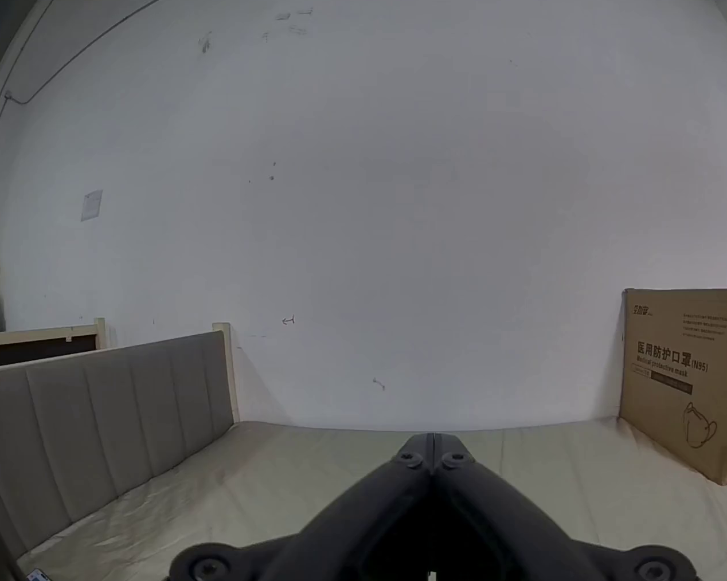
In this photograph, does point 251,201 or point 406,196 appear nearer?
point 406,196

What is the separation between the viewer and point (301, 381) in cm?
117.4

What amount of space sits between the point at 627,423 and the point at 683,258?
0.720m

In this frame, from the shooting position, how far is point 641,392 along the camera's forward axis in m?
0.783

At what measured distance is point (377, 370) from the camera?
1116 mm

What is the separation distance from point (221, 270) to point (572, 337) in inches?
53.40

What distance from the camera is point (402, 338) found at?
1.099 m

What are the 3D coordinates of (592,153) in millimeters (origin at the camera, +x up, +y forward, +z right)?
(542, 954, 847)

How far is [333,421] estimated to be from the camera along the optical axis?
3.763ft

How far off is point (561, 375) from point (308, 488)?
2.981 ft

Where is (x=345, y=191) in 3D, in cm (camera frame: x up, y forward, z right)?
(35.5, 114.8, -7.3)

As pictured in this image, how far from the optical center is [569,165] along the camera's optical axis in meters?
0.977

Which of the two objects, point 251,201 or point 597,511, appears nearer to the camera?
point 597,511

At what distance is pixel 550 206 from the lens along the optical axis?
99.5cm

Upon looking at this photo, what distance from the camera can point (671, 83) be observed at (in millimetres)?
838

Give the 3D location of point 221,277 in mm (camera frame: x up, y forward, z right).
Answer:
(52, 1248, -577)

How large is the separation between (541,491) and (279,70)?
178.4cm

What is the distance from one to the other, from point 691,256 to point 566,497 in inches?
44.65

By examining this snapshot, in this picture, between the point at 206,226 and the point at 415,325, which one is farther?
the point at 206,226

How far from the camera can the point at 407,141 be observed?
110.4 centimetres

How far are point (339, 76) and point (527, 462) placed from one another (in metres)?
1.537
